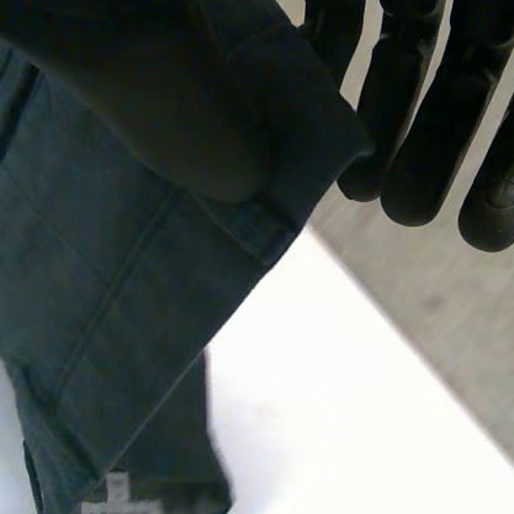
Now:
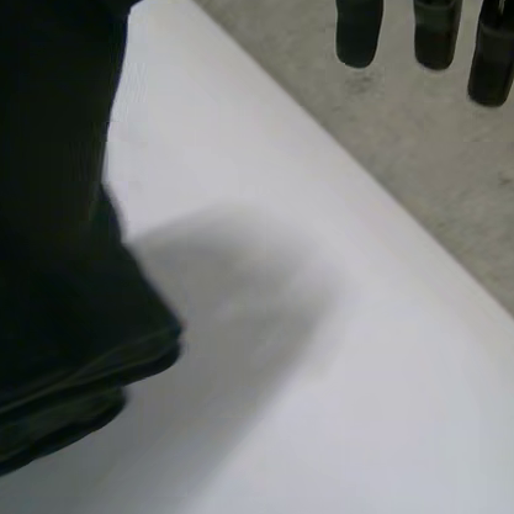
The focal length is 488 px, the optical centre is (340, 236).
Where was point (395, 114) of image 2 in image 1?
[459, 331]
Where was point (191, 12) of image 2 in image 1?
[310, 246]
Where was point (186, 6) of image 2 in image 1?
[307, 240]
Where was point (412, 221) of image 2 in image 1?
[470, 420]
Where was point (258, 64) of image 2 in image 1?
[355, 280]
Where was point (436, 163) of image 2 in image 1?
[492, 374]
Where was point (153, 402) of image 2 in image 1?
out of view
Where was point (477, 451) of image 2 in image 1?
out of view
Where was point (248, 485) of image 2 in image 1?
out of view
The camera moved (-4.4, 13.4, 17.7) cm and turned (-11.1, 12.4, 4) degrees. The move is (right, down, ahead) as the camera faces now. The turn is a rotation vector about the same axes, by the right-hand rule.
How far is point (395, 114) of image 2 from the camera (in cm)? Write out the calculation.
Same point in image 1: (459, 331)
Lens distortion: small
Without the rotation = (459, 331) rotated by (11.1, -12.4, -4) degrees = (353, 229)
Disparity in y = 229 - 114 = 115 px
Pixels from centre = 229 - 236 = -7 px
Depth = (focal length · move down - pixels from centre · move ahead) / disparity = (488 · 13.4 - (-7) · 17.7) / 115 = (6539.2 - (-123.9)) / 115 = 6663.1 / 115 = 57.9 cm
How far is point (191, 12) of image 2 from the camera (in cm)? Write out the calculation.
Same point in image 1: (310, 246)
Lens distortion: small
Without the rotation = (310, 246) rotated by (11.1, -12.4, -4) degrees = (197, 155)
Disparity in y = 155 - 12 = 143 px
Pixels from centre = 155 - 236 = -81 px
Depth = (focal length · move down - pixels from centre · move ahead) / disparity = (488 · 13.4 - (-81) · 17.7) / 143 = (6539.2 - (-1433.7)) / 143 = 7972.9 / 143 = 55.8 cm
